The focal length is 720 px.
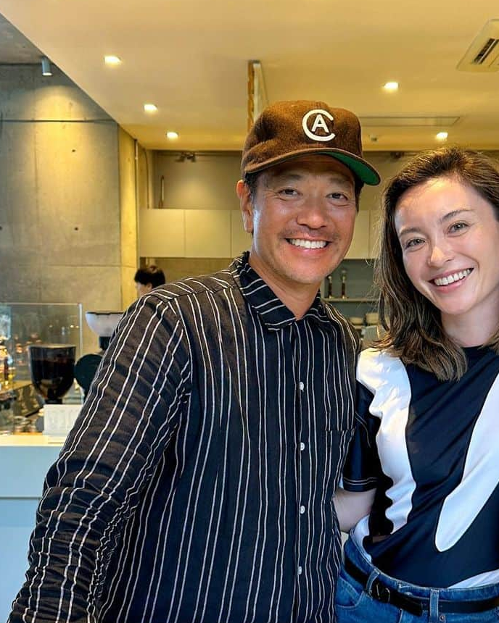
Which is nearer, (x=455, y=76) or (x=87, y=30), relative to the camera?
(x=87, y=30)

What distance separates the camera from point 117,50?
439 centimetres

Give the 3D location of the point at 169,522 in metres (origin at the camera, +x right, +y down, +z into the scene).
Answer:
(-0.14, 0.36, 1.19)

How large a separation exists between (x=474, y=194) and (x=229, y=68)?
12.1 feet

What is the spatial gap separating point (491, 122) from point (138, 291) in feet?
11.5

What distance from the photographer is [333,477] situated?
130 centimetres

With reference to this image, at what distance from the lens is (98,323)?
297 cm

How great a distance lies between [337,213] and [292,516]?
56cm

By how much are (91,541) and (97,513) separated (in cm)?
4

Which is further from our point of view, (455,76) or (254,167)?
(455,76)

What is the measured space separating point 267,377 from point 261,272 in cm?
22

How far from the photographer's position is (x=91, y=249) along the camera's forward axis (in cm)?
675

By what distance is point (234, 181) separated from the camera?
25.6ft

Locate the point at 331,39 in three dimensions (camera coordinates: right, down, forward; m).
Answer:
(0.46, -1.51, 4.10)

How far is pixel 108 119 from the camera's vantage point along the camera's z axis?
6.71 m

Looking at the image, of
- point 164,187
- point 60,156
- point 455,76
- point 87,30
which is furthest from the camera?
point 164,187

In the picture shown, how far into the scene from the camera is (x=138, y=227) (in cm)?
745

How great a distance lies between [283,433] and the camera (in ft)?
4.07

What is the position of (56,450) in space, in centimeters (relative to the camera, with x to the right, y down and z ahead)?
(-63, 45, 232)

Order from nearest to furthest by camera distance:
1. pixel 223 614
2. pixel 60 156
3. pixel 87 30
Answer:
pixel 223 614 < pixel 87 30 < pixel 60 156

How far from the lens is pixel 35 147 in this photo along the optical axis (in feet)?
22.4

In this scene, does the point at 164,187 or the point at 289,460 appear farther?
the point at 164,187

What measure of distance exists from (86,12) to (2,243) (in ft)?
11.7
